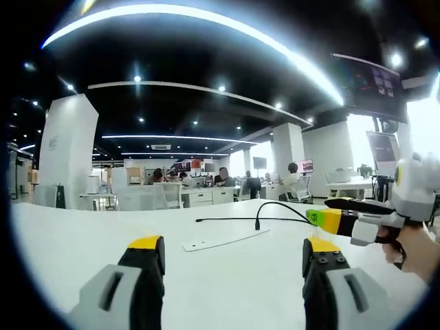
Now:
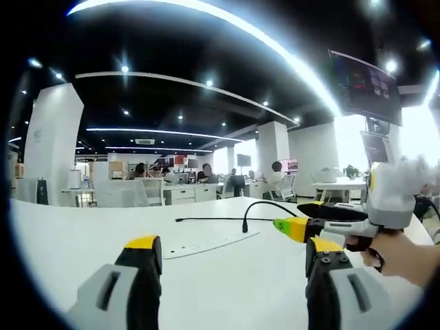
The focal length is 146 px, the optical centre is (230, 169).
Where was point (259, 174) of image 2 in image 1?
[275, 176]
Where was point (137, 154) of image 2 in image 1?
[154, 159]
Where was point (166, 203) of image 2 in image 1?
[184, 206]
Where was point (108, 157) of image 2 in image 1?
[124, 162]
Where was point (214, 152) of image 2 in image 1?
[231, 156]
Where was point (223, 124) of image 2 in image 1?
[238, 127]
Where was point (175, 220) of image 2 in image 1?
[194, 221]
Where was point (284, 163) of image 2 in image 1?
[299, 164]
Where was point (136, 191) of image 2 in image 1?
[155, 195]
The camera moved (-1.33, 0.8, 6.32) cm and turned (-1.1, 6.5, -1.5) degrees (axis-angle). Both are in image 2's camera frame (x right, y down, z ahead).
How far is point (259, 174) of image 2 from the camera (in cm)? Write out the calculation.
In image 1: (275, 176)
Lens distortion: small
Without the rotation = (275, 176) rotated by (1.1, -6.5, 1.5) degrees = (257, 174)
Parallax in x = 257 - 259 = -2 px, too small to triangulate
Depth: about 419.8 cm
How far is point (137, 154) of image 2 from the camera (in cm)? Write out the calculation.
In image 1: (154, 159)
Lens distortion: too large to triangulate
Depth: about 550.3 cm
